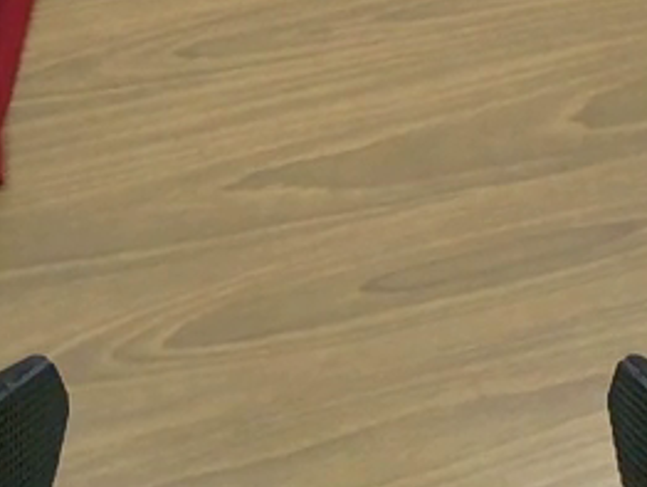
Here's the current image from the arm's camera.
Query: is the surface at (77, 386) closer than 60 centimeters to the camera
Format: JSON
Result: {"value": true}
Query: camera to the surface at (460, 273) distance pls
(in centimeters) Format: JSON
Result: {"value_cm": 46.7}
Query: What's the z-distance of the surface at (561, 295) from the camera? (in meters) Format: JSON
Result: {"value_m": 0.461}
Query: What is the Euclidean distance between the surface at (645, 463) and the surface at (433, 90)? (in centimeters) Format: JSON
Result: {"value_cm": 41.2}
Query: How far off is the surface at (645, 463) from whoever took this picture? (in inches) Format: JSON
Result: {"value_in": 5.1}
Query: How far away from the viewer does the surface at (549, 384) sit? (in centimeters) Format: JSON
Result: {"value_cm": 43.7}
